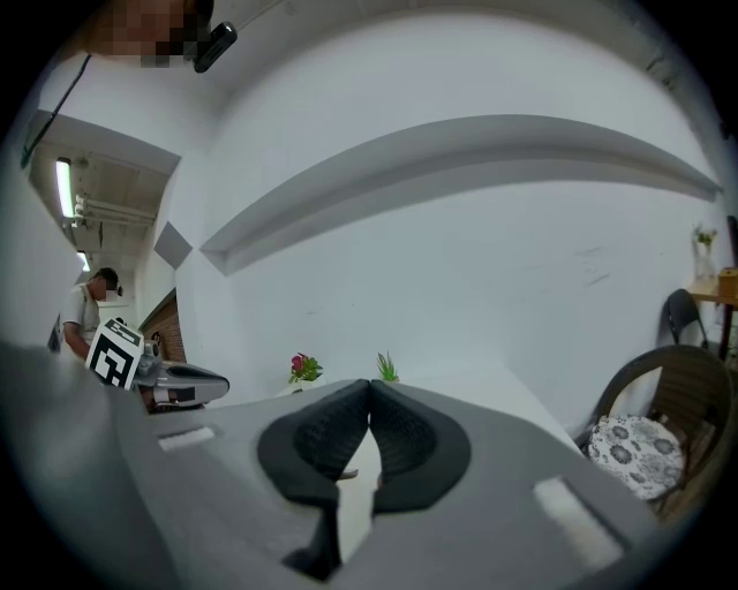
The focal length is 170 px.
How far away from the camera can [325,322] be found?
629 mm

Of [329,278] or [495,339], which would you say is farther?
[329,278]

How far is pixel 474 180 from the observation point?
1.521ft

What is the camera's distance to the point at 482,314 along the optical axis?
1.548 feet

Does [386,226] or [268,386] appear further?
[268,386]

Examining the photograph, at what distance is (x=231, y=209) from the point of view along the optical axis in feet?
1.898

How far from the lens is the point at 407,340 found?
0.541 meters

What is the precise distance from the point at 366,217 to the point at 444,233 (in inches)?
10.52

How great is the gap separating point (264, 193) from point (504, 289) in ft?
2.802

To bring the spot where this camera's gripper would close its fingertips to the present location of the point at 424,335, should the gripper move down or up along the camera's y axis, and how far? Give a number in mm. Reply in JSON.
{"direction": "down", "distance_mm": 81}

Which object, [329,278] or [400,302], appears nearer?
[400,302]

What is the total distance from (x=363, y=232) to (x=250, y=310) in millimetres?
667

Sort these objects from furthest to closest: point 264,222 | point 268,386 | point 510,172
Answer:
point 268,386
point 264,222
point 510,172

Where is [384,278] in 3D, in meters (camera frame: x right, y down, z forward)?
(0.045, -0.048, 0.561)

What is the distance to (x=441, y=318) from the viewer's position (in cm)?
51.0

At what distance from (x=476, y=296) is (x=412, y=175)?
1.483ft

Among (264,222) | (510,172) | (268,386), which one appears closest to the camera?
(510,172)

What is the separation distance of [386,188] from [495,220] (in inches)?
14.65

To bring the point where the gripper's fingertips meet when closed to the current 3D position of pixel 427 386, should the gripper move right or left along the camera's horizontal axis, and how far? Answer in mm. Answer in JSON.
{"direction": "right", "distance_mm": 177}

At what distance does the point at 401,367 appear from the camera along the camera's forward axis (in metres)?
0.547

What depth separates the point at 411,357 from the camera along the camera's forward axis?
1.764 feet

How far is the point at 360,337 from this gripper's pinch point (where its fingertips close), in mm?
493

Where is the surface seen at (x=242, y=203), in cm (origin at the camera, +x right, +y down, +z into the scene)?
(-50.4, -35.5, 55.2)

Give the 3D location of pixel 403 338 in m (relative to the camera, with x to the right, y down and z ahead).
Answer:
(0.104, 0.145, 0.545)

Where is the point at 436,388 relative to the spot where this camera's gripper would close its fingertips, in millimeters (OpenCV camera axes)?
(198, 225, 344)

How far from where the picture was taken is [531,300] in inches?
16.68

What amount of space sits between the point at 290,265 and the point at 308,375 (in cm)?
43.3
